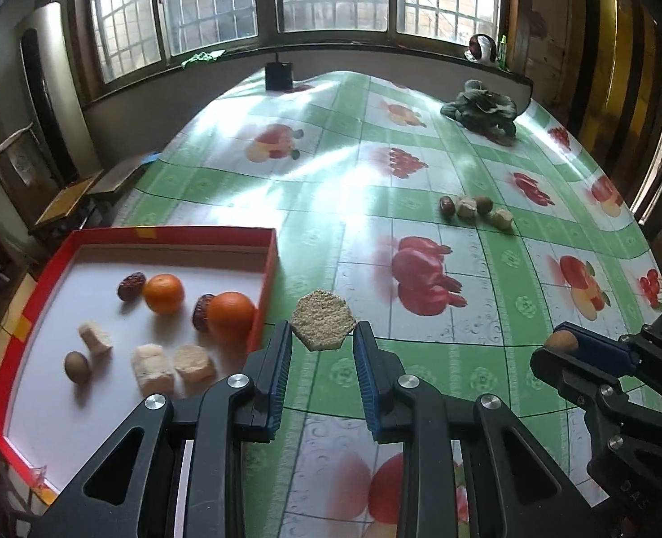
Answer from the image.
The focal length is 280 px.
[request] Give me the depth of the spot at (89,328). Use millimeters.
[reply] ~142 mm.
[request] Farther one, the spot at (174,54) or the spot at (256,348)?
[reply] The spot at (174,54).
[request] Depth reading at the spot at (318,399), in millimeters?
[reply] ~162 mm.
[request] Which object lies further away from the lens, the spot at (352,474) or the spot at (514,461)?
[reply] The spot at (352,474).
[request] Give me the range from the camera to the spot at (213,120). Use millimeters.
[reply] ~375 mm.
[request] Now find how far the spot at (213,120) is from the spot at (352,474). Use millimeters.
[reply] ~483 mm.
